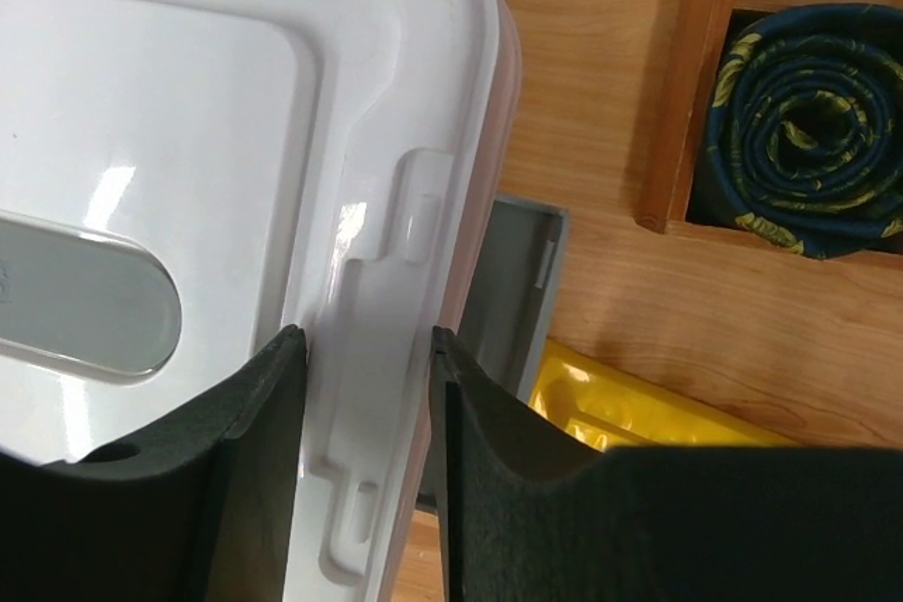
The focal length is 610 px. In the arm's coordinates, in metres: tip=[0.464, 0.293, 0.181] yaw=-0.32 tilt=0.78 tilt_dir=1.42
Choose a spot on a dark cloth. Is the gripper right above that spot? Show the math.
Dark cloth: pixel (839, 93)
Where the gripper would land: (369, 340)
Offset right in the picture ≈ 0.156 m
Offset up in the picture ≈ 0.075 m
Picture right, in the arm's axes = (cos(yaw), sin(yaw)) = (cos(-0.32), sin(-0.32)) = (0.949, -0.315)
Picture up, in the arm's axes = (-sin(yaw), cos(yaw)) = (0.315, 0.949)
Move = offset right · picture right + offset up · picture up = 0.156 · (0.949, -0.315) + 0.075 · (0.315, 0.949) = (0.172, 0.022) m
Target = tip + move = (0.464, 0.293) + (0.172, 0.022) = (0.636, 0.315) m
Distance to move = √(0.172² + 0.022²) = 0.173 m
Lined up (within 0.02 m)? 0.173 ≥ 0.02, so no
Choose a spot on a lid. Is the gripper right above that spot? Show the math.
Lid: pixel (143, 121)
Where the gripper would land: (369, 340)
Offset right in the picture ≈ -0.051 m
Offset up in the picture ≈ 0.053 m
Picture right, in the arm's axes = (cos(yaw), sin(yaw)) = (cos(-0.32), sin(-0.32)) = (0.949, -0.315)
Picture up, in the arm's axes = (-sin(yaw), cos(yaw)) = (0.315, 0.949)
Move = offset right · picture right + offset up · picture up = -0.051 · (0.949, -0.315) + 0.053 · (0.315, 0.949) = (-0.032, 0.066) m
Target = tip + move = (0.464, 0.293) + (-0.032, 0.066) = (0.432, 0.359) m
Distance to move = √((-0.032)² + 0.066²) = 0.073 m
Lined up (within 0.02 m)? 0.073 ≥ 0.02, so no
